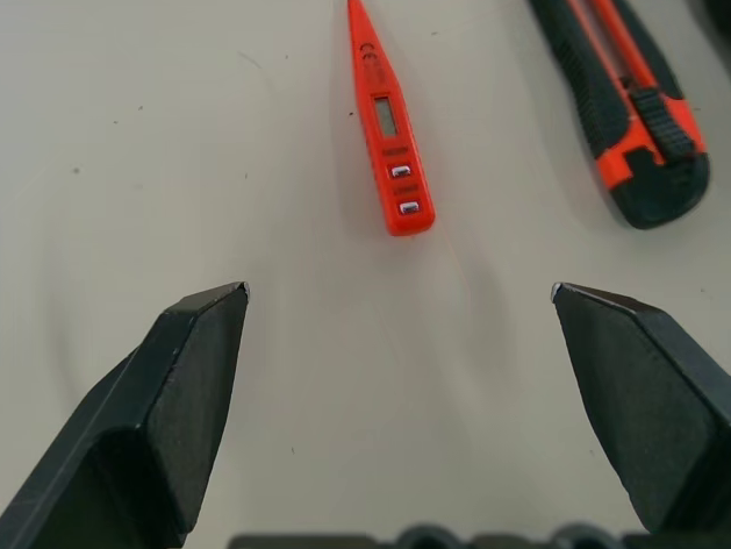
lens-to-surface at (x=289, y=77) distance (millimetres):
183
depth of the surface at (x=531, y=11) (millimetres):
189
distance from camera to the surface at (x=580, y=112) (millimetres):
175
depth excess of the surface at (x=315, y=54) over the surface at (x=614, y=329) (millimetres):
105
the surface at (x=360, y=359) depth estimate (millimetres):
158
